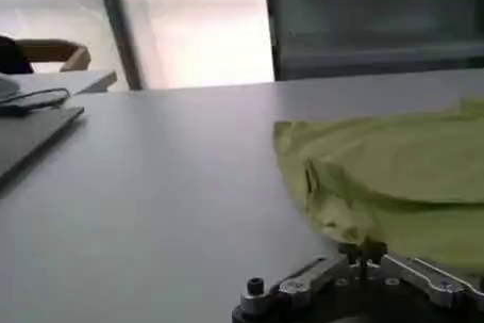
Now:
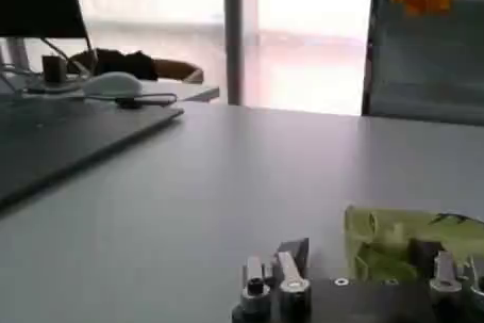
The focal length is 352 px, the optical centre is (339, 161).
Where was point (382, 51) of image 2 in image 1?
[283, 2]
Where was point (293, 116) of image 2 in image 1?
[204, 94]
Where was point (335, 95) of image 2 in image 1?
[244, 55]
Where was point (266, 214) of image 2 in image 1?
[200, 204]
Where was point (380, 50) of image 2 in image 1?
[281, 2]
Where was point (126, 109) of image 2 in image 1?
[12, 118]
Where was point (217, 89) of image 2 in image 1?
[113, 73]
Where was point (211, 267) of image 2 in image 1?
[161, 264]
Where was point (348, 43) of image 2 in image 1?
out of view
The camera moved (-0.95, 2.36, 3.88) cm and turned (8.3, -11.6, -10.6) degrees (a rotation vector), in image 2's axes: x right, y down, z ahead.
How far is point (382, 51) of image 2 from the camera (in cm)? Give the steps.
In image 1: (283, 2)
Lens distortion: small
With the camera's turn undone = (283, 2) rotated by (-8.3, 11.6, 10.6) degrees = (379, 60)
Disparity in y = 60 - 51 = 9 px, too small to triangulate
Depth ≈ 145.9 cm
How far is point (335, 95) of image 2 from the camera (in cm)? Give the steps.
In image 1: (244, 55)
Lens distortion: small
With the camera's turn undone = (244, 55) rotated by (-8.3, 11.6, 10.6) degrees = (334, 102)
Disparity in y = 102 - 95 = 7 px, too small to triangulate
Depth ≈ 174.0 cm
